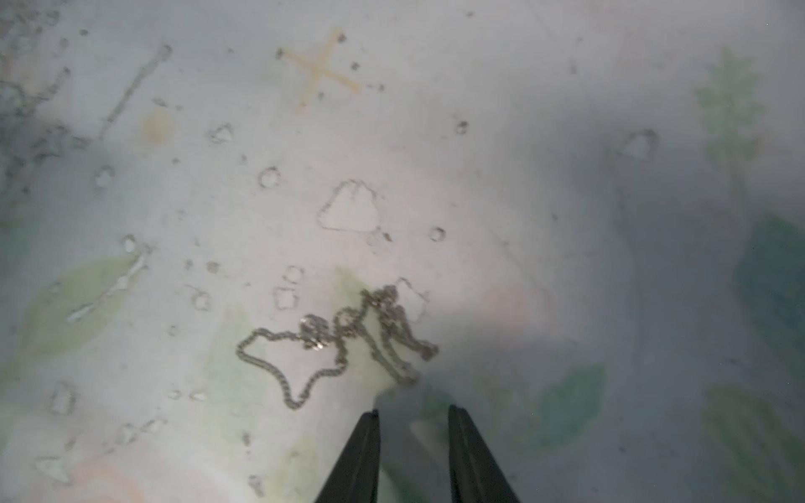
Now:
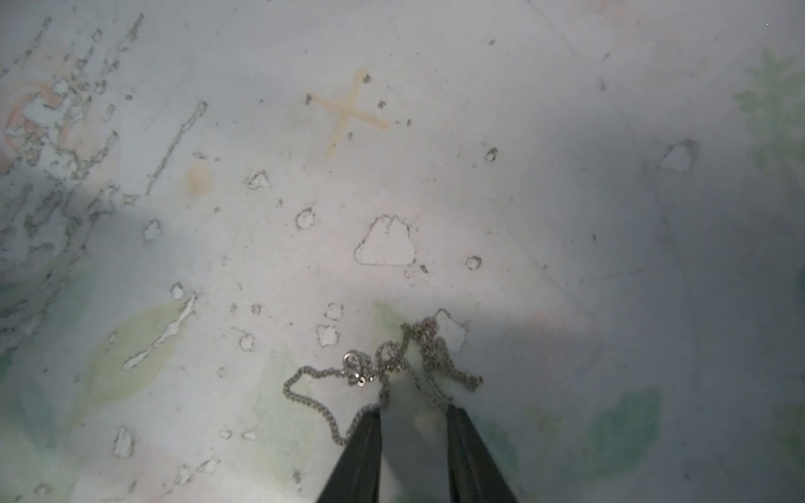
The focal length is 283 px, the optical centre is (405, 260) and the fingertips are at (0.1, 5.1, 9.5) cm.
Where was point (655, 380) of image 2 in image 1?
[600, 358]
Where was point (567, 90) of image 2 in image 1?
[539, 70]
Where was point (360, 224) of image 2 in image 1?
[325, 187]
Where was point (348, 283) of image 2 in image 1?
[310, 247]
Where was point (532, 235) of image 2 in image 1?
[495, 211]
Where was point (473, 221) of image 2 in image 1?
[439, 193]
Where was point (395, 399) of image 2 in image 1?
[351, 365]
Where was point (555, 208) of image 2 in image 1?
[519, 186]
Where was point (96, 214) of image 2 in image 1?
[42, 155]
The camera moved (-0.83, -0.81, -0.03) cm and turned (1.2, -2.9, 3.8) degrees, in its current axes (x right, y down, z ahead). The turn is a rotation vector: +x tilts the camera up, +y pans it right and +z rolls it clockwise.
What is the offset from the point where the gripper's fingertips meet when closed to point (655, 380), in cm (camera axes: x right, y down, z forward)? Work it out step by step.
Match in image 1: (600, 358)
Lens distortion: small
With the camera's turn undone = (600, 358) rotated by (-1.2, 2.9, -3.8) degrees = (630, 354)
Parallax in y = 354 - 380 = -26 px
Pixels from centre = 354 - 260 = 94 px
Depth = (focal length * move down - pixels from centre * move ahead) / parallax = (283 * (-0.81) - 94 * (-0.03)) / (-26) = (-229.23 - (-2.82)) / (-26) = -226.41 / (-26) = 8.7 cm
Right of the camera ≈ 7.7 cm
Down from the camera ≈ 3.4 cm
Offset = (right, down, depth) - fingertips = (7.7, 3.4, 8.7) - (0.1, 5.1, 9.5) = (7.6, -1.7, -0.8) cm
Would closing now pinch that exact spot? no
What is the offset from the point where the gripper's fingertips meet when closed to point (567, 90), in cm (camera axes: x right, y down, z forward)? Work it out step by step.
Match in image 1: (539, 70)
Lens distortion: small
With the camera's turn undone = (539, 70) rotated by (-1.2, 2.9, -3.8) degrees = (542, 65)
Parallax in x = 542 - 567 = -25 px
Pixels from centre = 542 - 405 = 137 px
Depth = (focal length * move right - pixels from centre * move ahead) / parallax = (283 * (-0.83) - 137 * (-0.03)) / (-25) = (-234.89 - (-4.11)) / (-25) = -230.78 / (-25) = 9.2 cm
Right of the camera ≈ 5.3 cm
Down from the camera ≈ -5.2 cm
Offset = (right, down, depth) - fingertips = (5.3, -5.2, 9.2) - (0.1, 5.1, 9.5) = (5.2, -10.3, -0.3) cm
Would closing now pinch that exact spot? no
